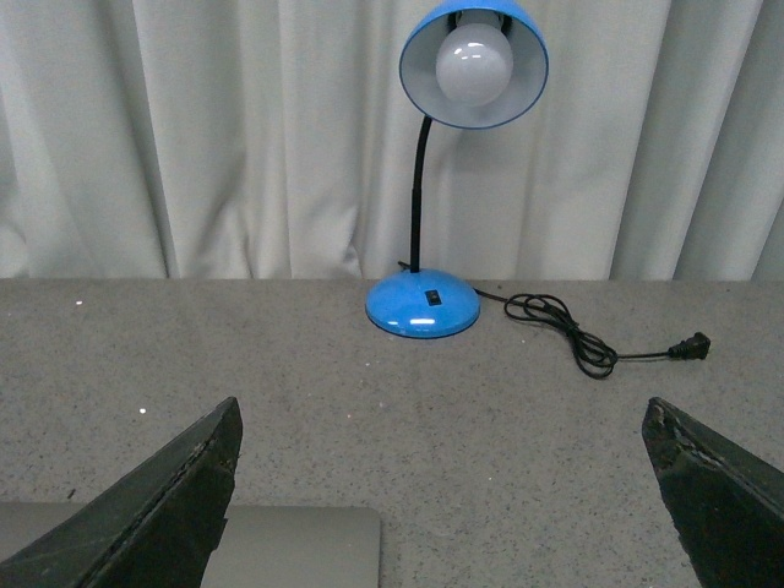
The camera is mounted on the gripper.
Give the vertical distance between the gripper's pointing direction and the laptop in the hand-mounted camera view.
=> down by 23.8 centimeters
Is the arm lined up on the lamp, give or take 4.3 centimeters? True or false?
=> false
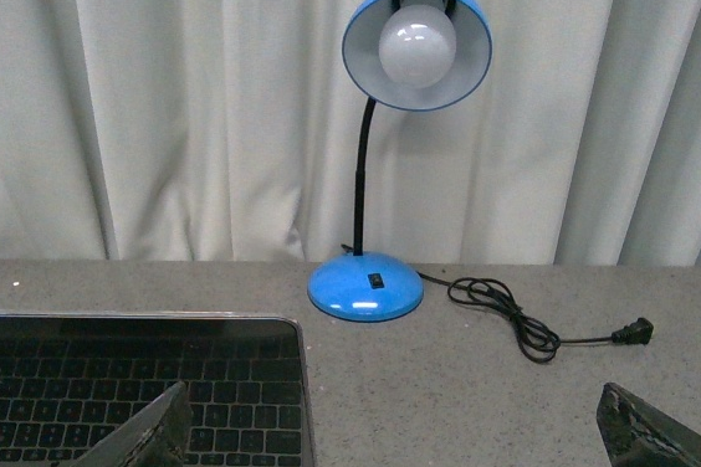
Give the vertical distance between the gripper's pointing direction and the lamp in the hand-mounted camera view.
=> up by 4.4 centimeters
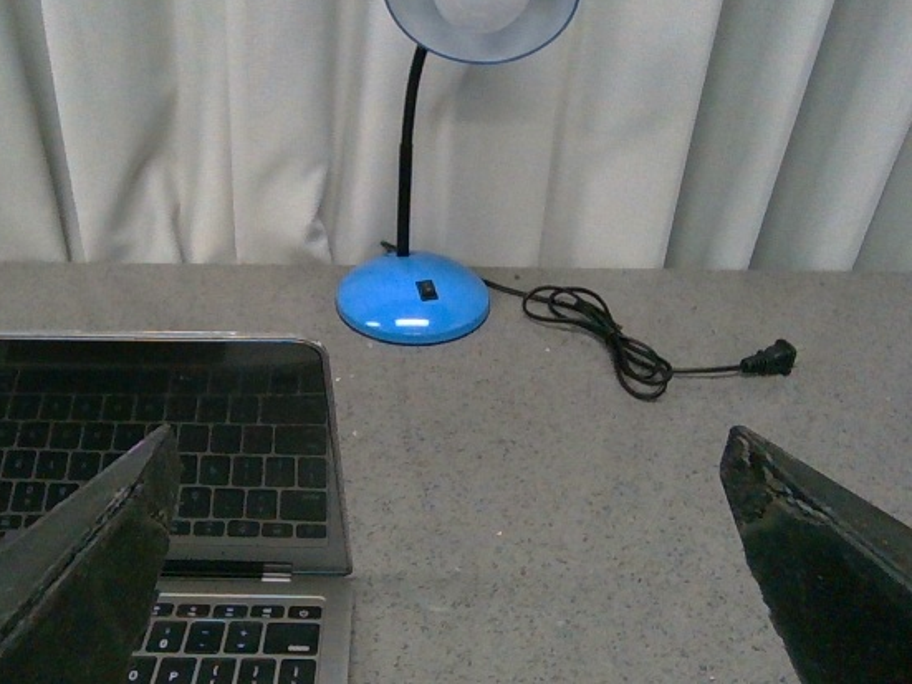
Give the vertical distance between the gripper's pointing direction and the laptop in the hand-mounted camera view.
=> down by 24.2 centimeters
